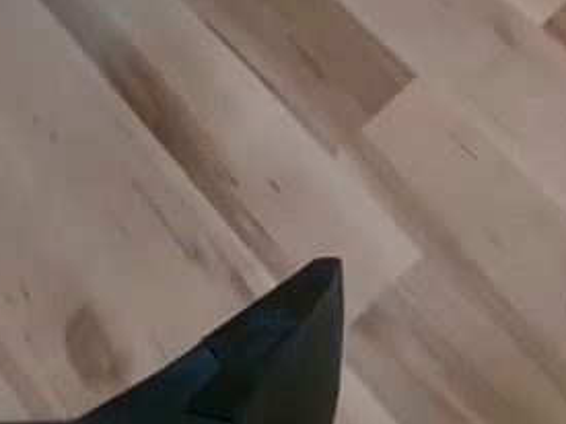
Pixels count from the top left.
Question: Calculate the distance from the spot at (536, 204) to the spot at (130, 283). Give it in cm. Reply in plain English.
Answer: The Euclidean distance from the spot at (536, 204) to the spot at (130, 283) measures 14.8 centimeters.

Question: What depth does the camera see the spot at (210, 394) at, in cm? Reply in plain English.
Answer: Looking through the camera, the spot at (210, 394) is about 6.6 centimeters away.

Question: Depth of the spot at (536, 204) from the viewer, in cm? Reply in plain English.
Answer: Measured from the camera, the spot at (536, 204) is 21.5 centimeters away.

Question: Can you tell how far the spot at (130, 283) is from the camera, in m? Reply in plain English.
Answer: The estimated depth of the spot at (130, 283) from the camera is 0.258 meters.

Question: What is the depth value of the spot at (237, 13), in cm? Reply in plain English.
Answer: The depth of the spot at (237, 13) is 27.1 centimeters.

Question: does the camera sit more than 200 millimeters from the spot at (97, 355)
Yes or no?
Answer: Yes.

